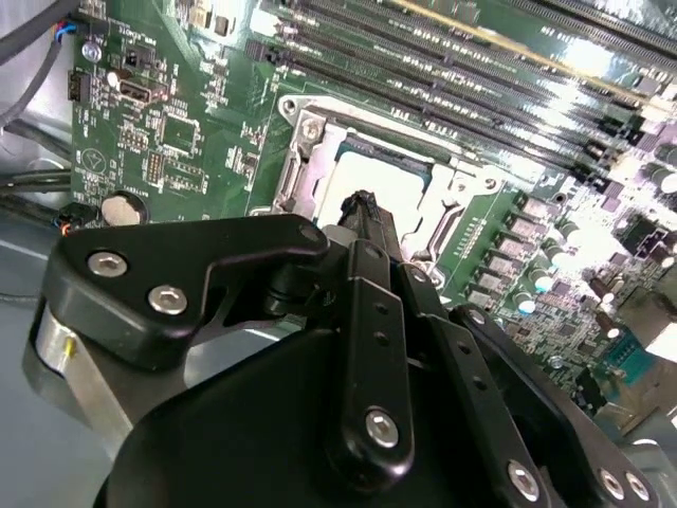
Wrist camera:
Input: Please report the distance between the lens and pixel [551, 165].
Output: 17.6 centimetres.
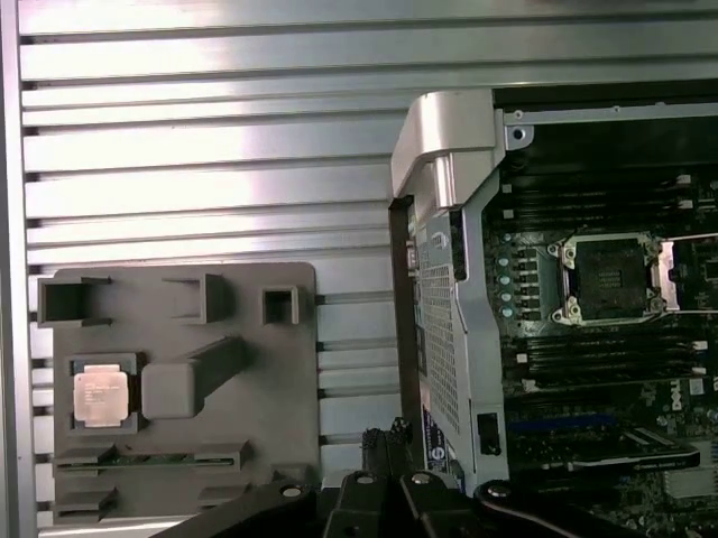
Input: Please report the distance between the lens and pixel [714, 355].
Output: 37.0 centimetres.
